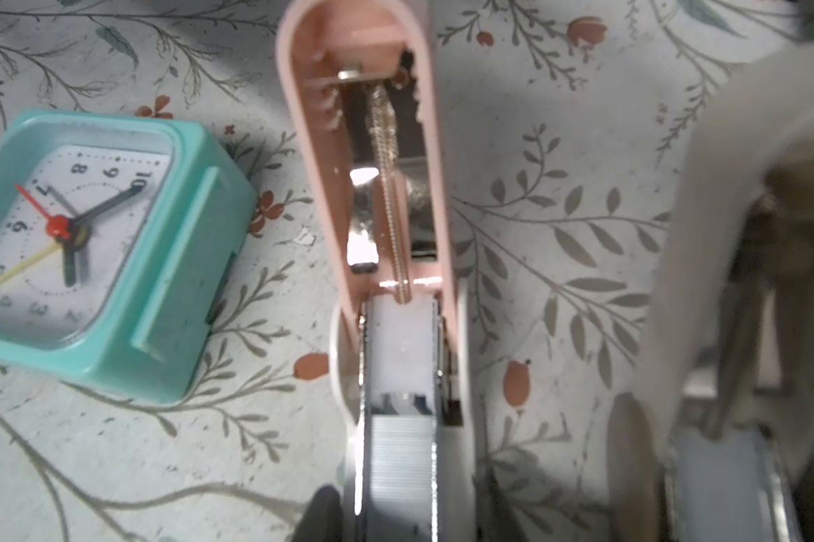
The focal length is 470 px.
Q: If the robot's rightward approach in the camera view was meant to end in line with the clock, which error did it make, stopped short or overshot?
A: overshot
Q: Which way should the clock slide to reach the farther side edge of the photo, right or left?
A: right
